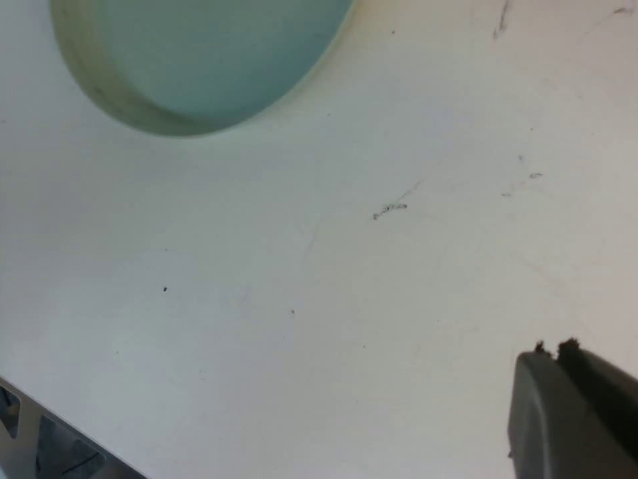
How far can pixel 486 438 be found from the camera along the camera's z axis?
0.257 metres

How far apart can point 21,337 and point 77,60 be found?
0.172m

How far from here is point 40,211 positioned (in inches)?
14.44

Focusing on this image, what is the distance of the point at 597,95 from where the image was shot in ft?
0.796

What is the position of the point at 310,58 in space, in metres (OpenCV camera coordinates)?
(-0.004, -0.085, 0.287)

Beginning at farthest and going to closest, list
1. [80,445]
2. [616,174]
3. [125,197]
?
[80,445]
[125,197]
[616,174]

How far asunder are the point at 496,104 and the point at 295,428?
0.580 feet

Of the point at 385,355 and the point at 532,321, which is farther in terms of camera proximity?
the point at 385,355

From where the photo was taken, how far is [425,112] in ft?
0.882

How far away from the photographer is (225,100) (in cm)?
30.9

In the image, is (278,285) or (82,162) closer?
(278,285)

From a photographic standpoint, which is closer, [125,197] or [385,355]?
[385,355]

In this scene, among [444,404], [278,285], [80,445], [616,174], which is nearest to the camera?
[616,174]

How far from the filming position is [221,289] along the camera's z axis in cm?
31.3

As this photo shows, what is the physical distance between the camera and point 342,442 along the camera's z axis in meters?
0.284

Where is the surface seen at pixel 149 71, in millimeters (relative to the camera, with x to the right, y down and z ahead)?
(-91, -91, 328)

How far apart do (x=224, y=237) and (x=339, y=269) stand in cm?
6.6

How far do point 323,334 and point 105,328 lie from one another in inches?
5.40

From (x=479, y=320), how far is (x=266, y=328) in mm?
105

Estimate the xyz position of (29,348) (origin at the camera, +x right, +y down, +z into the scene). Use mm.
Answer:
(-178, 67, 371)

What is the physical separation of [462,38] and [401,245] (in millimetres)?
93

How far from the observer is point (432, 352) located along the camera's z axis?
0.266 meters

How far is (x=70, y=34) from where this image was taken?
0.342 metres
